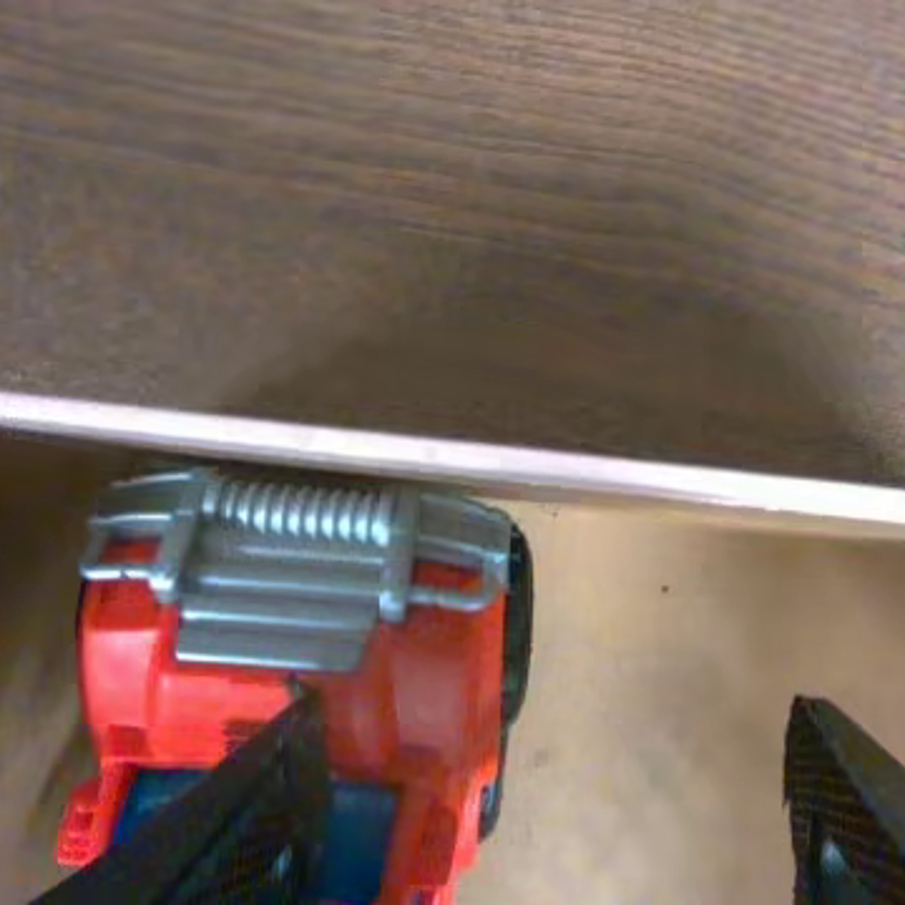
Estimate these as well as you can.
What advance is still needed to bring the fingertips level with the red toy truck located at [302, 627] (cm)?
1.7 centimeters
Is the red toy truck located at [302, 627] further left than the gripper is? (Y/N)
Y
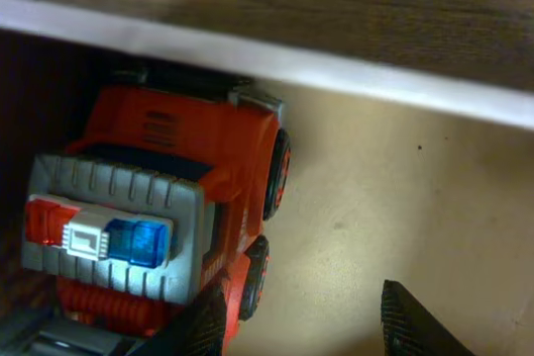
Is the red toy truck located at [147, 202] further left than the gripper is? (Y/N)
Y
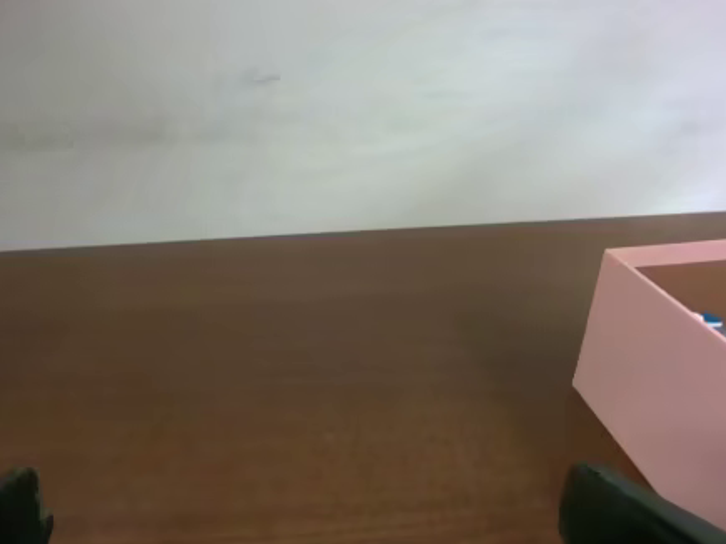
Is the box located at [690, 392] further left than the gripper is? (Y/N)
N
